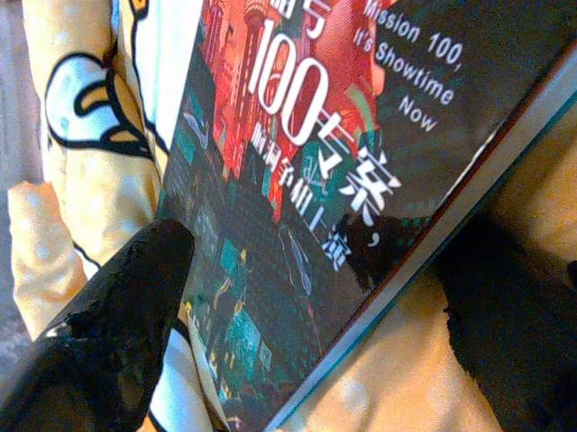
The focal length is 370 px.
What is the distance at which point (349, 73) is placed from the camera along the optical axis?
77 mm

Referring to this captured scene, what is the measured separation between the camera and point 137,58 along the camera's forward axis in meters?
0.215

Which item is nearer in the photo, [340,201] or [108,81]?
[340,201]

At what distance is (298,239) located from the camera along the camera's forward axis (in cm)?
9.7

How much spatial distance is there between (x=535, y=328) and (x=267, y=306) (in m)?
0.074

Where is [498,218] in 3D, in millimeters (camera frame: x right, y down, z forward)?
(50, 1, 85)

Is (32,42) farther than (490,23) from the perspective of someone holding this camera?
Yes

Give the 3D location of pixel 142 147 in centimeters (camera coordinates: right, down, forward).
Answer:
(-8.9, -4.1, 22.3)

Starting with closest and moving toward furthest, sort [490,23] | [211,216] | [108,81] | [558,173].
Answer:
1. [490,23]
2. [558,173]
3. [211,216]
4. [108,81]

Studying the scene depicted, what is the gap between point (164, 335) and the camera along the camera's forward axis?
7.5cm

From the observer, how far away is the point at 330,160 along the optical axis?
84 mm

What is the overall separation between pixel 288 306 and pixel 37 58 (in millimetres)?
262

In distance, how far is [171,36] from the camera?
0.573ft

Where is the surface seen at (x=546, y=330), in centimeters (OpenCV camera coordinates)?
(4.4, 2.0, 6.2)

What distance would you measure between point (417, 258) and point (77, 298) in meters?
0.064

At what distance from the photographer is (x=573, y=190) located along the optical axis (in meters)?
0.075

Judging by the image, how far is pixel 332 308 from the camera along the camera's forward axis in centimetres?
8.8

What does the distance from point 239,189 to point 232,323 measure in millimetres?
59

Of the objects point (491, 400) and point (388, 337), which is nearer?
point (491, 400)

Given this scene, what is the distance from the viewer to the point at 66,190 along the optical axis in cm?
22.0

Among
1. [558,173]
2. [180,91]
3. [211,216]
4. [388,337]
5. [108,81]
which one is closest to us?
[558,173]

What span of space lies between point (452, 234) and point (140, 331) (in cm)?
6.1

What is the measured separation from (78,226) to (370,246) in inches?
7.80
